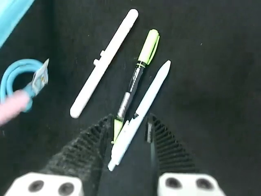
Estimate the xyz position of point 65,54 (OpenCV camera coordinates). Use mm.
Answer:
(-75, -50, 221)

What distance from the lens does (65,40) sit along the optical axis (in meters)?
0.221

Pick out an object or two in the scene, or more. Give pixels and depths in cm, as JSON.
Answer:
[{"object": "pale pen", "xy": [140, 107], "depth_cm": 21.8}, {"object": "green-capped pen", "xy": [138, 73], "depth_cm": 21.7}, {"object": "white pen", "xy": [104, 63], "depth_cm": 21.3}]

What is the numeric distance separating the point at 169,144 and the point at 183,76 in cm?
14.3

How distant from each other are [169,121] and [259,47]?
0.481 ft

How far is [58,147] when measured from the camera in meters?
0.224

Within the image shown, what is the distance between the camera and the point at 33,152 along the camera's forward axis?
222 mm

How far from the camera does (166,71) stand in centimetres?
22.1

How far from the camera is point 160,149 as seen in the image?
0.098 m

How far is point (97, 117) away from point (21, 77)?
10.0 cm

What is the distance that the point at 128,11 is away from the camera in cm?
22.3

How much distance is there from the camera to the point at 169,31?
226mm

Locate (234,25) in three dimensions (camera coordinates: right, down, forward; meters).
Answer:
(0.131, -0.088, 0.229)

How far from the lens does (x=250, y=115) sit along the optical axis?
0.234m

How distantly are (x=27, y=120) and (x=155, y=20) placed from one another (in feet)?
0.638
